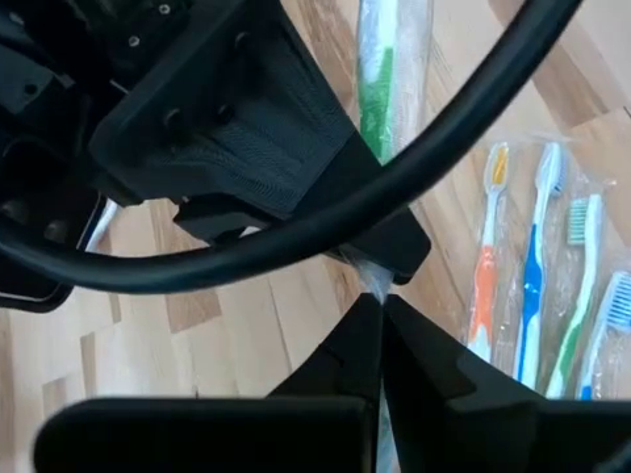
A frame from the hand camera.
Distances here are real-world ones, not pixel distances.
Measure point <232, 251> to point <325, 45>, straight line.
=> 30.8 cm
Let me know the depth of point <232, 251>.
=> 7.7 cm
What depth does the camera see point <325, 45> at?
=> 34.2 cm
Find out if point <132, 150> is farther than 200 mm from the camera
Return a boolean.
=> false
